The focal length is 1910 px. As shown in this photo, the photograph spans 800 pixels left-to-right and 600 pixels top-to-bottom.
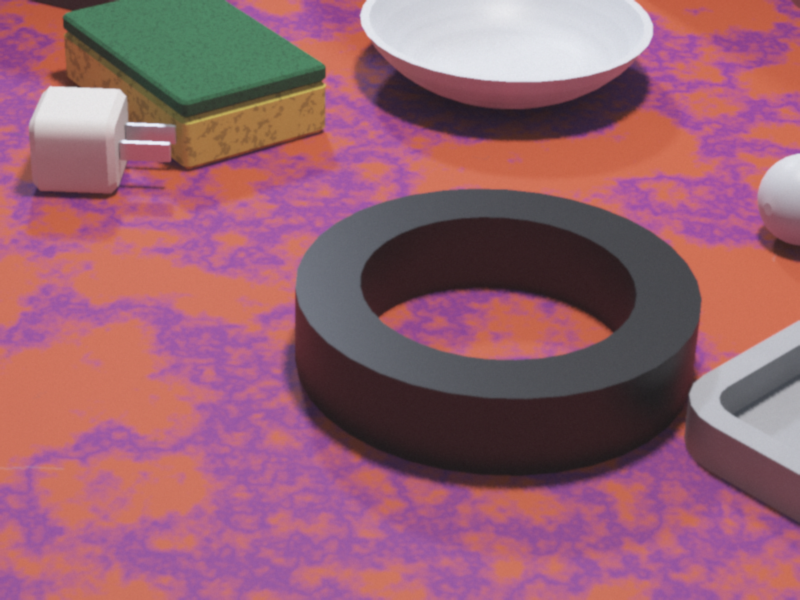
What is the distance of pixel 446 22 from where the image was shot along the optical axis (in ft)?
2.353

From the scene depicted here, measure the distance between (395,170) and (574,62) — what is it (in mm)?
104

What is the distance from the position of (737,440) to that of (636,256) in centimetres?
7.7

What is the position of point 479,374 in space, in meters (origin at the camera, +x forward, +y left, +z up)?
(0.486, -0.020, -0.019)

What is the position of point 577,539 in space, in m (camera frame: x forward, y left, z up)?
(0.468, -0.044, -0.059)

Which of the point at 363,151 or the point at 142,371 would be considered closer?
the point at 142,371

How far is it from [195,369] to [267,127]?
13.5cm

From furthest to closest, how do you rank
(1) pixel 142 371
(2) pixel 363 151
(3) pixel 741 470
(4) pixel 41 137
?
(2) pixel 363 151, (4) pixel 41 137, (1) pixel 142 371, (3) pixel 741 470

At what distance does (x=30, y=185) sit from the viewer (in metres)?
0.616

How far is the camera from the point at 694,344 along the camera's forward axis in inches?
20.19

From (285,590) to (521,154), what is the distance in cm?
23.8

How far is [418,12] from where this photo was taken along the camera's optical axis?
71.3 centimetres

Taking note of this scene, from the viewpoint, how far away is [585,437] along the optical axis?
48.8 centimetres

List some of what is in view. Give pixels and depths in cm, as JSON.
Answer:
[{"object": "bowl", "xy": [508, 46], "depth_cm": 71.1}, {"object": "sponge", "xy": [198, 74], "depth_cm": 63.2}]

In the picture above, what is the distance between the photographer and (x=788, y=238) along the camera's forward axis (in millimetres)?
588

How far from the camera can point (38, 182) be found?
607mm

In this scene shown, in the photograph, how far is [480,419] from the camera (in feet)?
1.578

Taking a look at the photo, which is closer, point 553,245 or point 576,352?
point 576,352
